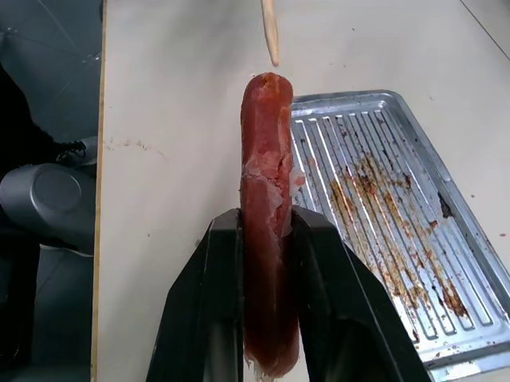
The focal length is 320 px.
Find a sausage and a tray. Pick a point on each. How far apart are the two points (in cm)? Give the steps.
Sausage: at (272, 337), depth ≈ 7.8 cm
Tray: at (379, 181), depth ≈ 24.6 cm
Gap in the image plane ≈ 10.5 cm
Depth gap = 24.6 − 7.8 = 16.8 cm
Straight-line distance = √(gap in the image plane² + depth gap²) = √(10.5² + 16.8²) = 19.8 cm
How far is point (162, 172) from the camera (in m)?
0.261
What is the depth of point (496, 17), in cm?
35.0
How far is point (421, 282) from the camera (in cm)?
21.1
